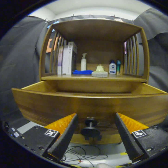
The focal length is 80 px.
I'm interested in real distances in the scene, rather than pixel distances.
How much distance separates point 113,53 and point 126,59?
0.458 ft

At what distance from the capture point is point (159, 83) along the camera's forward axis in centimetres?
54.0

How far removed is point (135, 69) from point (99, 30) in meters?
0.412

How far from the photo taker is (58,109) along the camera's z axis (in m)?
0.150

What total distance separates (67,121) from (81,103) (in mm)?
48

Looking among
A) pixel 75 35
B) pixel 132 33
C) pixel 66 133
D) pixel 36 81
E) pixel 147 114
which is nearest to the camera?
pixel 66 133

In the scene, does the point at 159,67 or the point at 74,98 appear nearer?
the point at 74,98

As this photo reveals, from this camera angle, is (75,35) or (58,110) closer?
(58,110)

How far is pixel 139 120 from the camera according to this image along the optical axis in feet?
0.421

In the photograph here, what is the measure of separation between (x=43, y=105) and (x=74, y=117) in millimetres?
89

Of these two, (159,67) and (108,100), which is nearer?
(108,100)

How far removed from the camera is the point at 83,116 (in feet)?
0.473

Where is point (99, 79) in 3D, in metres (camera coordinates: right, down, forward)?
(0.063, -0.020, 0.314)

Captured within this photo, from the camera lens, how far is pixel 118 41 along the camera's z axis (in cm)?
53.6

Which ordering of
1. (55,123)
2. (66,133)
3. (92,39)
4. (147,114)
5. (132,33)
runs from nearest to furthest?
(66,133) < (55,123) < (147,114) < (132,33) < (92,39)

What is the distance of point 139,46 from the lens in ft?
2.392

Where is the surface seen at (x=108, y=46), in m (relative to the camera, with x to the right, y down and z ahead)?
(0.208, -0.406, 0.584)

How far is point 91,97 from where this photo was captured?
0.438 feet

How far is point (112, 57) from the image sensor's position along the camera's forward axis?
0.601 metres

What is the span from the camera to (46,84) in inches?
14.52

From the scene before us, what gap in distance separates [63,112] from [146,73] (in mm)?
402

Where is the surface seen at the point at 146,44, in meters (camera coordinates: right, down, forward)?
(0.312, -0.247, 0.231)

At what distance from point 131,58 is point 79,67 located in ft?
1.456
